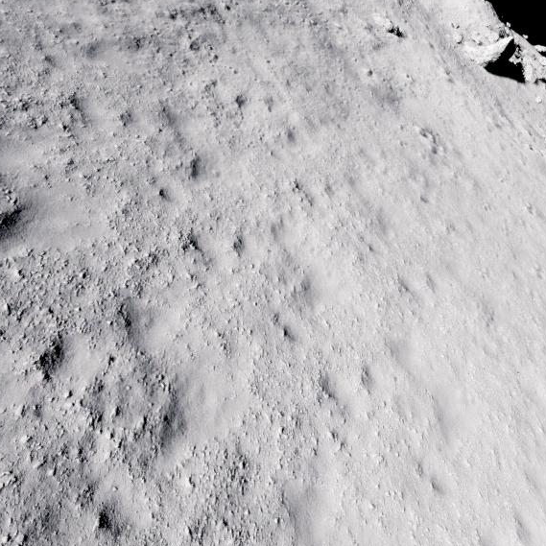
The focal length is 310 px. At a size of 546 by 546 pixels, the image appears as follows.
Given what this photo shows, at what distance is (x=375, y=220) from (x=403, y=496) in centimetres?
730

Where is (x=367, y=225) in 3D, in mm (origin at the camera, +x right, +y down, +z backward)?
(2903, -1444, -9614)

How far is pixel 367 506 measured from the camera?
5395 mm

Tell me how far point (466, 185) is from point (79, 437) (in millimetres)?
15635

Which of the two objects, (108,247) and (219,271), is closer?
(108,247)

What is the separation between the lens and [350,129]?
40.9 feet

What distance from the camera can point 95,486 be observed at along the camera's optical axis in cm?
395

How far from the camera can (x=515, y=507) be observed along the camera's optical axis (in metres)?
6.42

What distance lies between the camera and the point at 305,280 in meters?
7.58

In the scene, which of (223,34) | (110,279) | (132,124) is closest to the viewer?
(110,279)

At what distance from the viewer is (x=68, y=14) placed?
26.8 ft

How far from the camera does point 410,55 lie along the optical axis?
828 inches

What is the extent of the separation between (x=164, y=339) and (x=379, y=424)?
4.65 meters

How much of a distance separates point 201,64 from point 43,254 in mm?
8455

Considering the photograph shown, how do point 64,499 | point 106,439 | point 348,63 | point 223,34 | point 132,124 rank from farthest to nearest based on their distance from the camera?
point 348,63 → point 223,34 → point 132,124 → point 106,439 → point 64,499

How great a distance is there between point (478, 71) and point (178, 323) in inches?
1243

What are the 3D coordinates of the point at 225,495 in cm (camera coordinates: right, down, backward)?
(-72, 339, -457)

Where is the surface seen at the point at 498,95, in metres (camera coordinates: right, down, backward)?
(17.08, -13.43, -24.00)

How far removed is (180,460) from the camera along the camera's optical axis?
4539mm

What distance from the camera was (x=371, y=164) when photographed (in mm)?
11662

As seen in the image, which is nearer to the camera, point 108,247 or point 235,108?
point 108,247

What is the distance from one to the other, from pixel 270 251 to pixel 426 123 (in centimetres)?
1324

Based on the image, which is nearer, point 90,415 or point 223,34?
point 90,415
